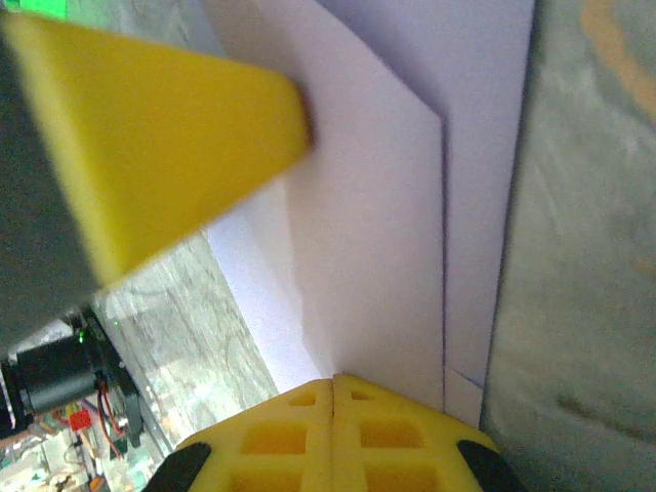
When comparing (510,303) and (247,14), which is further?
(247,14)

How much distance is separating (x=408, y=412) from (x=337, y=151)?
0.05 m

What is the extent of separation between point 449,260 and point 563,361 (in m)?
0.02

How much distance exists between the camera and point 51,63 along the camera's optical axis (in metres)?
0.05

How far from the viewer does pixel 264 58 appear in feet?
0.29

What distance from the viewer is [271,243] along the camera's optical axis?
4.14 inches

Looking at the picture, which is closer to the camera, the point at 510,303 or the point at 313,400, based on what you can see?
the point at 510,303

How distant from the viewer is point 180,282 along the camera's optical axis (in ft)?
0.56

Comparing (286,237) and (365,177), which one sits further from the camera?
(286,237)

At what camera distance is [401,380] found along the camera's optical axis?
0.08 metres

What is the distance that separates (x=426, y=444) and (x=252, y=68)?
0.07 metres

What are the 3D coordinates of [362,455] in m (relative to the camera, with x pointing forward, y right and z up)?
(0.060, 0.005, -0.031)

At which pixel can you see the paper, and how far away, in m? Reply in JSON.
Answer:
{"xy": [379, 205], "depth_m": 0.073}

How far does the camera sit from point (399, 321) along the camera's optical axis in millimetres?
76

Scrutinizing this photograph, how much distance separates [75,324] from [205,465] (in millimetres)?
430

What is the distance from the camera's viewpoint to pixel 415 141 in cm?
6.4

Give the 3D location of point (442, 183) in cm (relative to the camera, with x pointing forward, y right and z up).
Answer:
(6.2, 1.8, 1.0)

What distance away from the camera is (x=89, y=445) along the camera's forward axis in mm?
796
